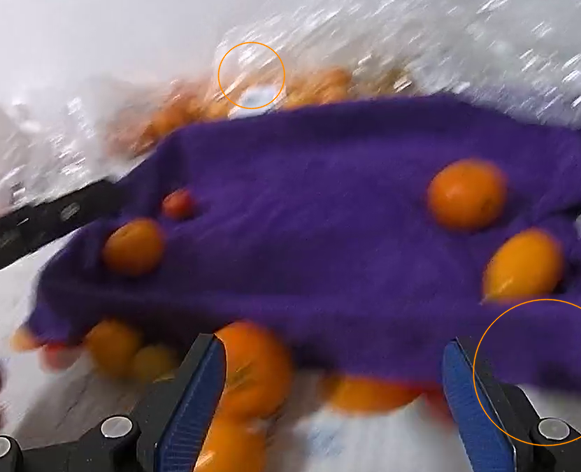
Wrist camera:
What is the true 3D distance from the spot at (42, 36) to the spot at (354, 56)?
It's about 53.2 cm.
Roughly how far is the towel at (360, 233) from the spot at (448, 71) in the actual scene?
It comes to 15.9 cm.
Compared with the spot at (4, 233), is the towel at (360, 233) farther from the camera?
Yep
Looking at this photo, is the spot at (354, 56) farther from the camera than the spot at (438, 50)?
Yep
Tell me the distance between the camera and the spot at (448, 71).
Around 30.2 cm.
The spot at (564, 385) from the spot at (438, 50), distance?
27.5 cm
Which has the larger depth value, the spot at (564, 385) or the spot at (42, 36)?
Looks like the spot at (42, 36).
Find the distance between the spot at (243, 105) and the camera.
It's about 43.1 cm away.
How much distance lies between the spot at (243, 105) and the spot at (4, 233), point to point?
Approximately 32.1 cm.
